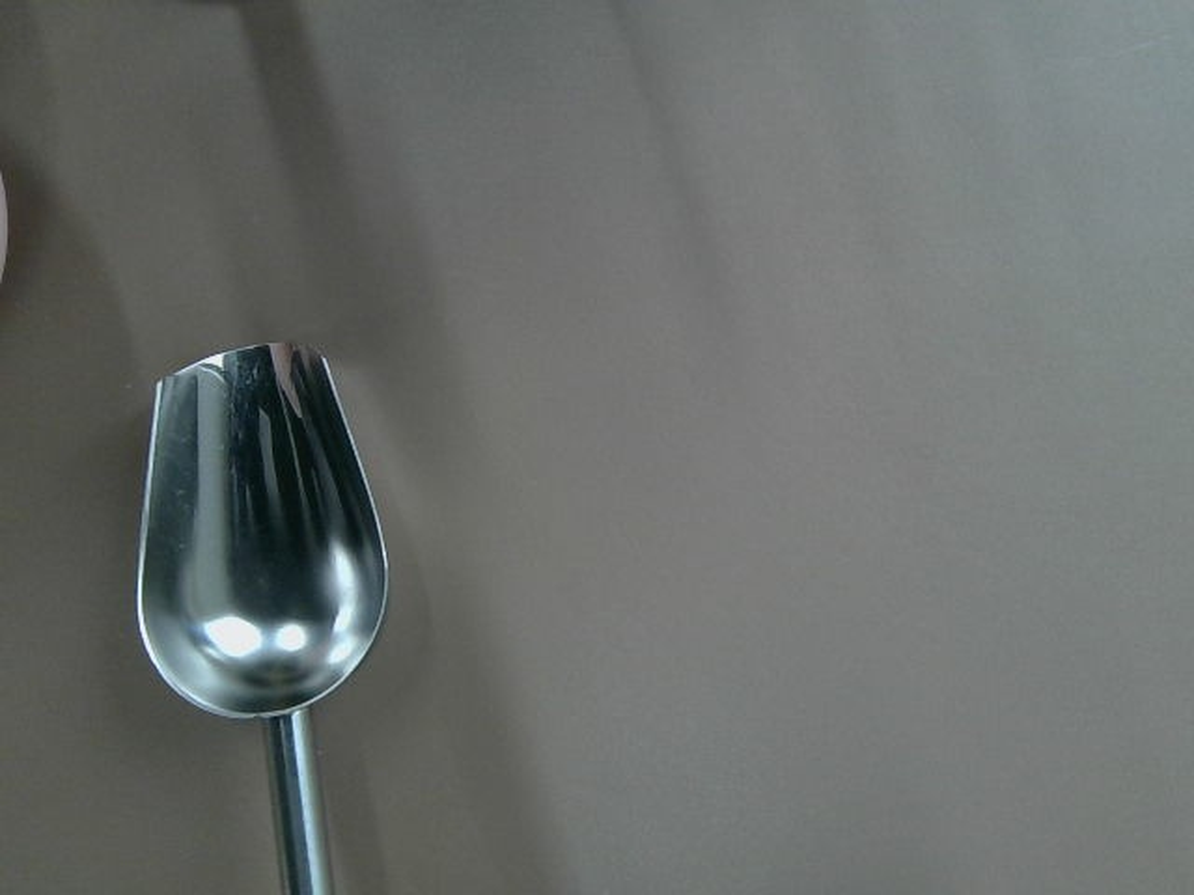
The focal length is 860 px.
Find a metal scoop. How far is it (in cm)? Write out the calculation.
Pixel: (263, 554)
Edges: (140, 619), (381, 619)
Size in the image = 381 - 140 = 241 px
Actual size ≈ 9.4 cm
Depth = focal length × actual size / size in the image = 860 × 9.4 / 241 = 33.5 cm
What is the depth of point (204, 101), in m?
0.364
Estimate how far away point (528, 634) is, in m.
0.370
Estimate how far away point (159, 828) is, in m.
0.375
